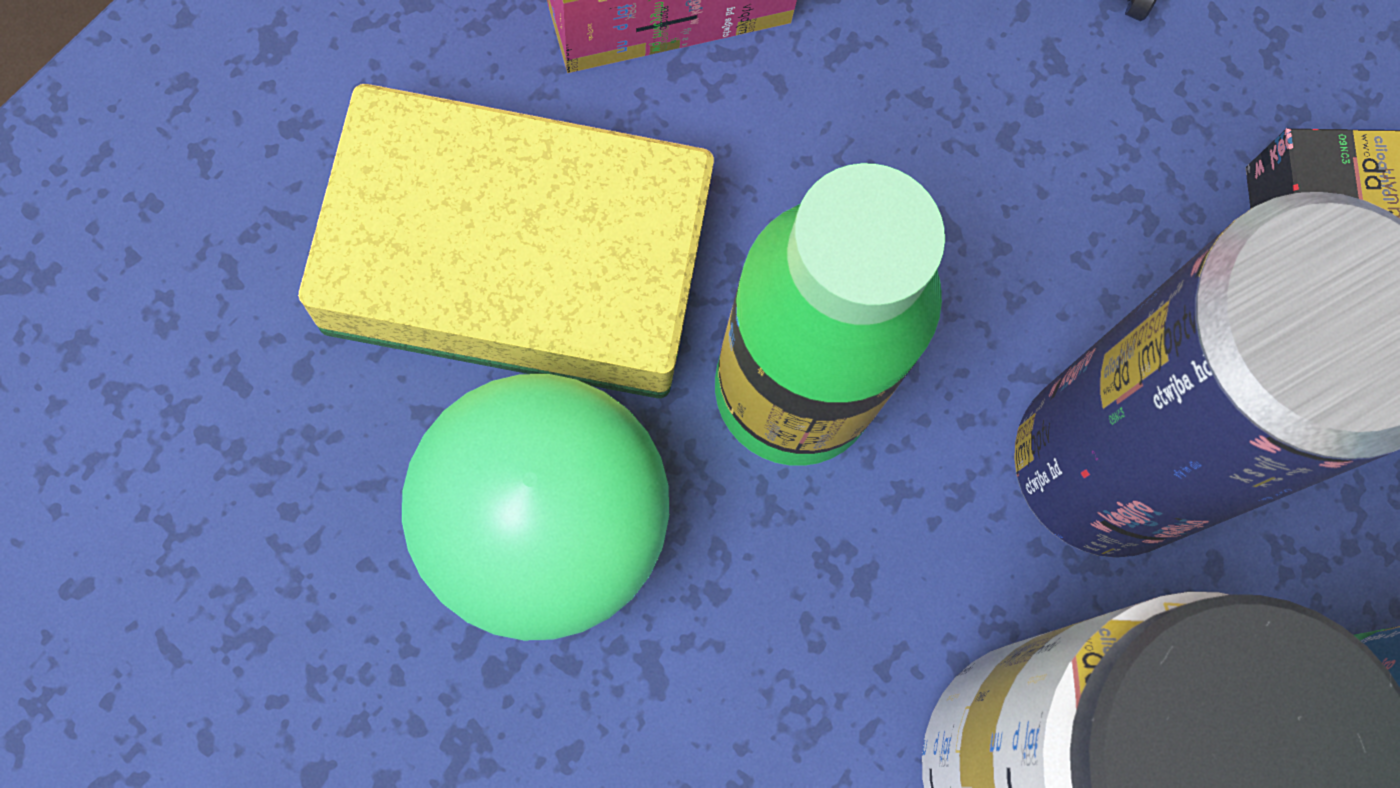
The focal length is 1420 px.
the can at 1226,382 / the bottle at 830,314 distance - 0.077 m
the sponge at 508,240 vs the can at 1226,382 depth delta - 0.106 m
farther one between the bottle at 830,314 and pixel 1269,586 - Pixel 1269,586
